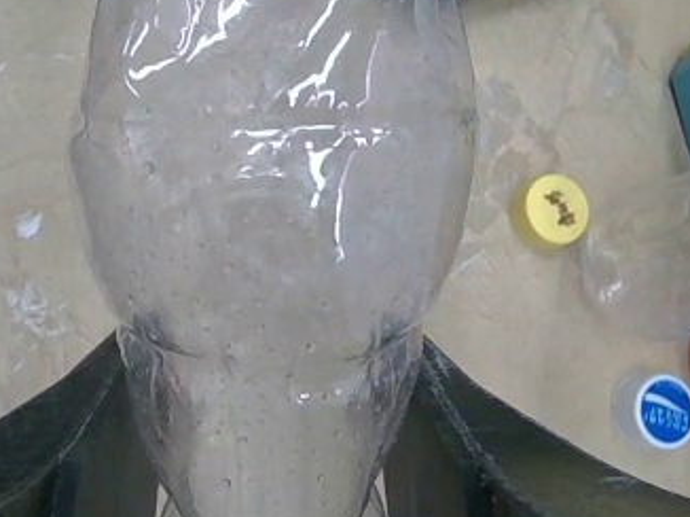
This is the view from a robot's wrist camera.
If two balls were rolled at equal speed straight from the camera, one to the yellow cap located at [549, 212] and one to the bottle located at [276, 138], which object would be hit later, the bottle located at [276, 138] or the yellow cap located at [549, 212]?
=> the yellow cap
Is the sign of range_to(the yellow cap located at [549, 212]) minus range_to(the bottle located at [276, 138]) positive or negative?
=> positive
Measuring x from the photo's centre, increasing to the right, is the white cap located at [657, 414]'s horizontal error positive or negative?
=> positive
If a spotlight sweeping sideways lit the white cap located at [657, 414] first and then the yellow cap located at [549, 212], which way was it moving, left or right?
=> left
Turn the photo upside down with a half-turn. Is the bottle located at [276, 138] then to the right or left of the yellow cap located at [549, 212]?
=> right
If this photo were flipped upside down, would the bottle located at [276, 138] appear above the white cap located at [657, 414]?
=> no
